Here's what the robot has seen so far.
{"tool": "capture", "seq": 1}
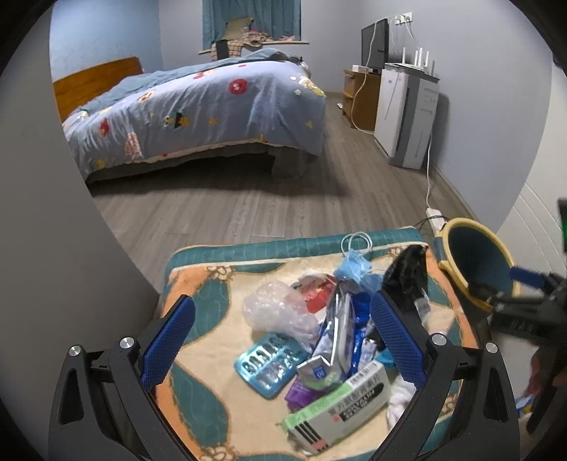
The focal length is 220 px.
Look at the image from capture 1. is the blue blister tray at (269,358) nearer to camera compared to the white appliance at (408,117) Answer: yes
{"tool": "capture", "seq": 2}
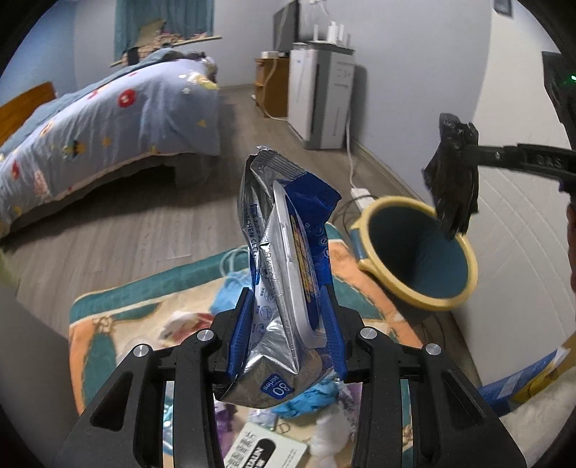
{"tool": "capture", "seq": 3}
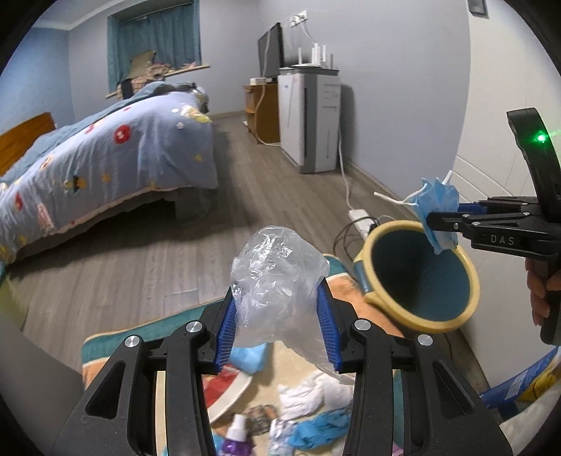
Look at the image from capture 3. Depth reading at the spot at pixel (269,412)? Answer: 19.9 centimeters
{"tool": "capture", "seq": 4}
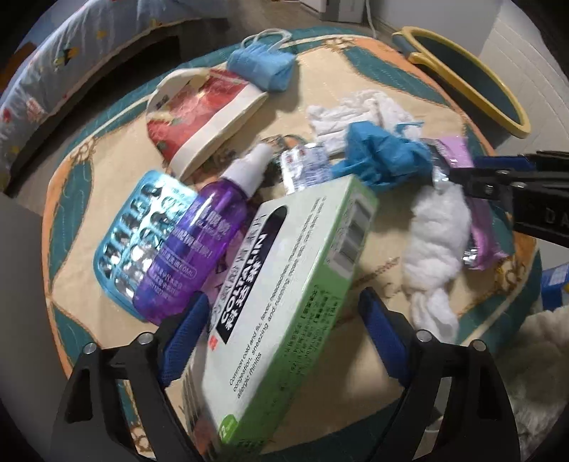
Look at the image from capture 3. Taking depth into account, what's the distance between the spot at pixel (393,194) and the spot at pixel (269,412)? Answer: 94.0 centimeters
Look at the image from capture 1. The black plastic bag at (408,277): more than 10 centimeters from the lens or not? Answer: yes
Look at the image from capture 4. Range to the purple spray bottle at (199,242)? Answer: 10.5 centimeters
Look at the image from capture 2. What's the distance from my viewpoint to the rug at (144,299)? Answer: 26.6 centimeters
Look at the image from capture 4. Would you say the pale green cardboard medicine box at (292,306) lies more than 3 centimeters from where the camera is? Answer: yes
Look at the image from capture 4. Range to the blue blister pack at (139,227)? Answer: 12.6 centimeters
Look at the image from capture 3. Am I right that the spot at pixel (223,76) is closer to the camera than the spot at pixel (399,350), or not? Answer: no
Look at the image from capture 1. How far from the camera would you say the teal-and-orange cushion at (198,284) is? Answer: 34.0 centimeters
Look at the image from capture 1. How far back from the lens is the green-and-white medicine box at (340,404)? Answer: 17.2 centimeters
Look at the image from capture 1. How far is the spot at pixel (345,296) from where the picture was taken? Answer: 25.6 centimeters
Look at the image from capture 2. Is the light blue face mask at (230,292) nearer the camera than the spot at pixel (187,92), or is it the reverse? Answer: the light blue face mask at (230,292)
